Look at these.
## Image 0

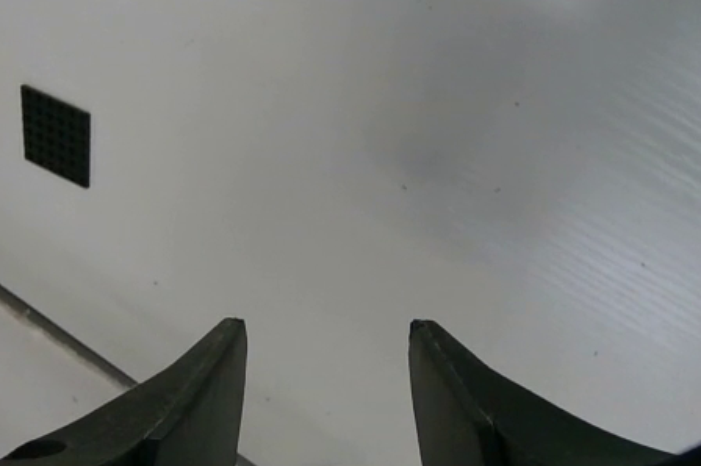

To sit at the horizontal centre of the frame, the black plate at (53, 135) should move right.
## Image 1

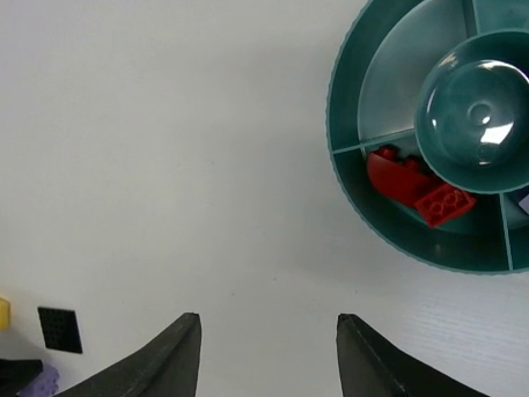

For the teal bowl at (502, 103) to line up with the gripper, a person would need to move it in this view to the left.
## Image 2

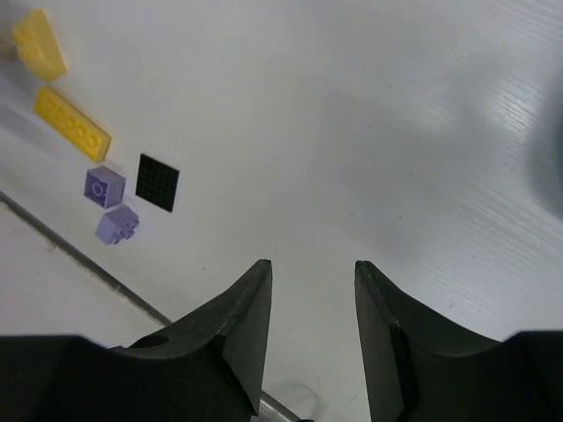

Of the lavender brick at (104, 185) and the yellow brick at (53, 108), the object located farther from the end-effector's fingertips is the yellow brick.
